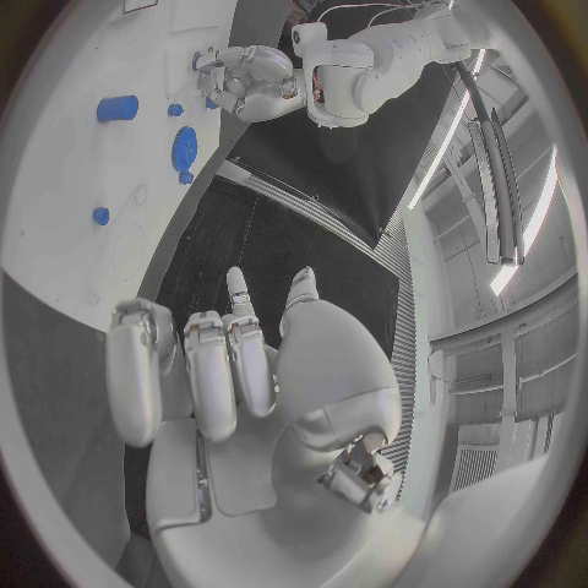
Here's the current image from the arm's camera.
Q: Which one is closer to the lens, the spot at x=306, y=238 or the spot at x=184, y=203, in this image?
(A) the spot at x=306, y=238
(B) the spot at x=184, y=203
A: (B)
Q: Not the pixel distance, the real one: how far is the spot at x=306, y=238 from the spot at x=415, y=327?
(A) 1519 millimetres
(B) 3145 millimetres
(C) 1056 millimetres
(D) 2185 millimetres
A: (C)
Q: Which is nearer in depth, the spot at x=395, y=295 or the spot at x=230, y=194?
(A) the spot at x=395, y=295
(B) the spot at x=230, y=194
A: (B)
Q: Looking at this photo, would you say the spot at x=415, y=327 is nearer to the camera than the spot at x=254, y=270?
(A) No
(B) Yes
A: (A)
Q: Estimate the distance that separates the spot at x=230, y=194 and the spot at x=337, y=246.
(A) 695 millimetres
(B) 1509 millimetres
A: (A)
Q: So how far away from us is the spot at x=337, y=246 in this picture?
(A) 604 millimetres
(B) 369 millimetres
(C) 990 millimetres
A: (C)
